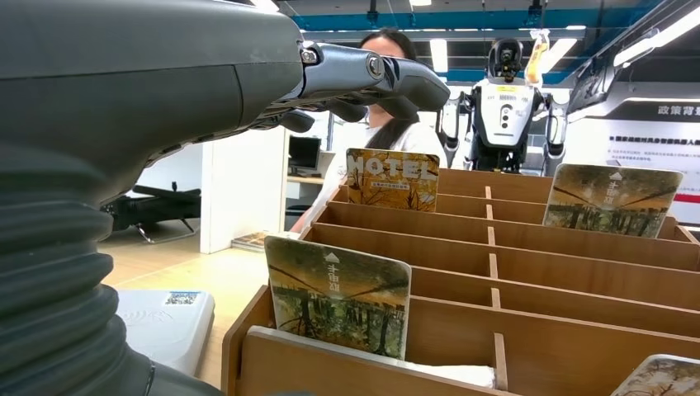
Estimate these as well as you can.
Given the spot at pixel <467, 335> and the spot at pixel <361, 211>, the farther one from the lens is the spot at pixel <361, 211>.
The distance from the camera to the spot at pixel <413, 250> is 18.6 cm.
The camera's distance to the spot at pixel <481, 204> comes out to 21.7 cm.
